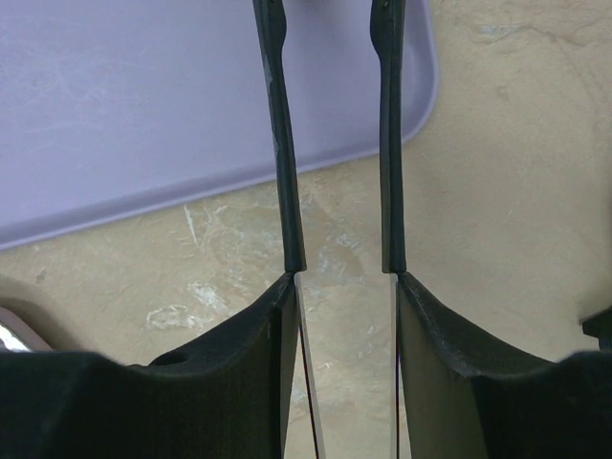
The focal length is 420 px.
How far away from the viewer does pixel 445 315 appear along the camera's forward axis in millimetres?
97

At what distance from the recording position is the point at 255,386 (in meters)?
0.078

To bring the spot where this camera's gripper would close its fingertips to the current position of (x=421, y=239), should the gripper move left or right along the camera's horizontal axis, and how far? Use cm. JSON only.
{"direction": "right", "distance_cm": 4.9}

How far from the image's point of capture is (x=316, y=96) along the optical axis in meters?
0.202

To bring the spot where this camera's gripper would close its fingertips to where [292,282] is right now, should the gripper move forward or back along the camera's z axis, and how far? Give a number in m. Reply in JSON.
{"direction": "back", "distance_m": 0.019}

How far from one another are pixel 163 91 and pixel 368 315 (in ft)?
0.506

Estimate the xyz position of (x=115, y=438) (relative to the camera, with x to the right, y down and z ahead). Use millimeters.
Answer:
(-18, 19, 40)

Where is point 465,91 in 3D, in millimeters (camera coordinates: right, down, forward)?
(84, -73, 211)

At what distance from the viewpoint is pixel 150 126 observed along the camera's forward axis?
199mm

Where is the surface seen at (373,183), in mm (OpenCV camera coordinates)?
(36, -24, 218)

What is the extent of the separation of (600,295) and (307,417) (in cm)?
20.0

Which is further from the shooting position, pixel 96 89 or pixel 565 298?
pixel 565 298

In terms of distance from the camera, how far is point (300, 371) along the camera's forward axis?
0.782ft

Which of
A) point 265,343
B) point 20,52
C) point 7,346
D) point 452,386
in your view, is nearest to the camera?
point 452,386

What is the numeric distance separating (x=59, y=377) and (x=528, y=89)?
0.243 meters

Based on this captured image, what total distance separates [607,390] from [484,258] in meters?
0.218

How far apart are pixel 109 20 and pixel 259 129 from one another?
7.6 cm

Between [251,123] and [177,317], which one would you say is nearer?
[251,123]

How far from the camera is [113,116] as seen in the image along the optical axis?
0.647 feet

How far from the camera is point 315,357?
23.7 centimetres

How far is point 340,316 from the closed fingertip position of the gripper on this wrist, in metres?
0.090

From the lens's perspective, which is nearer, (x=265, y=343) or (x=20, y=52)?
(x=265, y=343)

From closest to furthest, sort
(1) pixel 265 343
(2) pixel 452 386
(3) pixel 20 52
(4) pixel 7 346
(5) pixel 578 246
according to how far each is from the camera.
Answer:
(2) pixel 452 386 < (1) pixel 265 343 < (3) pixel 20 52 < (4) pixel 7 346 < (5) pixel 578 246

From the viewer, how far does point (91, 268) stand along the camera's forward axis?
0.705 feet

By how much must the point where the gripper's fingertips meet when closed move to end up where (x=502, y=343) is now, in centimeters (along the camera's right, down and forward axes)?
(2.4, 0.5, -7.0)

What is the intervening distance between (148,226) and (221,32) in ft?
0.320

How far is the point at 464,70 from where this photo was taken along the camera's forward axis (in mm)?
209
